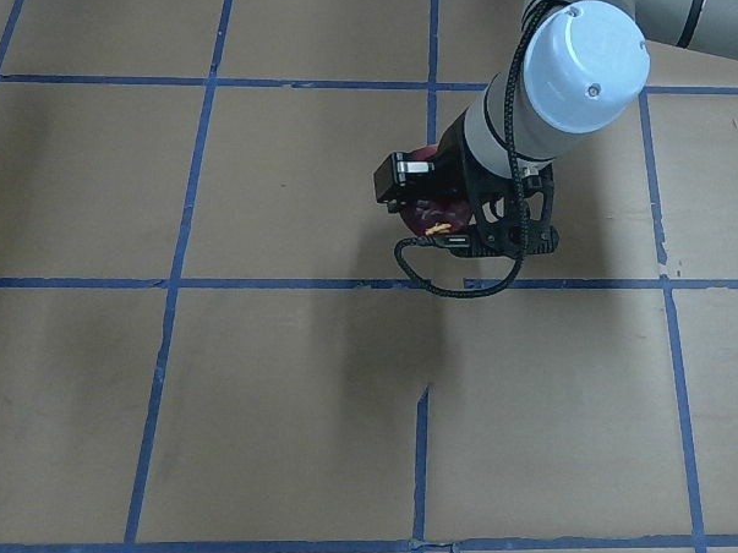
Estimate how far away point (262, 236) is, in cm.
87.0
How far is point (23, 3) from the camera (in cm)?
100.0
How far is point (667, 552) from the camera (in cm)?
74.0
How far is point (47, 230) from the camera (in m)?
0.864
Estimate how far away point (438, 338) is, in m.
0.826
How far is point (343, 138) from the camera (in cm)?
93.5
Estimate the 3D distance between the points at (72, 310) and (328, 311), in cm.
24.6
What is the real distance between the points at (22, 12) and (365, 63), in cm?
40.6
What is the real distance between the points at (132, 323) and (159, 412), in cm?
9.4
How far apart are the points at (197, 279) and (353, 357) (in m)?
0.178
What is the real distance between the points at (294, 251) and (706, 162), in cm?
45.2
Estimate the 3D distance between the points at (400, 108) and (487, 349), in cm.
29.0
